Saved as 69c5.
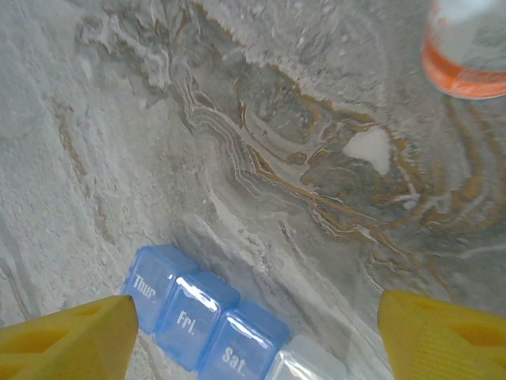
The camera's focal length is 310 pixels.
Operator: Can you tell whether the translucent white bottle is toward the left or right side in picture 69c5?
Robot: right
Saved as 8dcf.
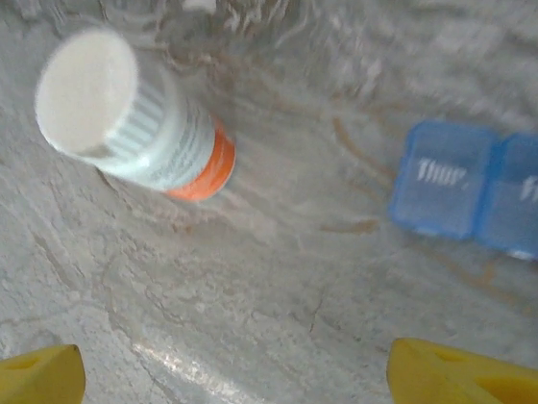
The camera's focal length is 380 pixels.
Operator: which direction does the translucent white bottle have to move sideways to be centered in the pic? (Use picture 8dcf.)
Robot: right
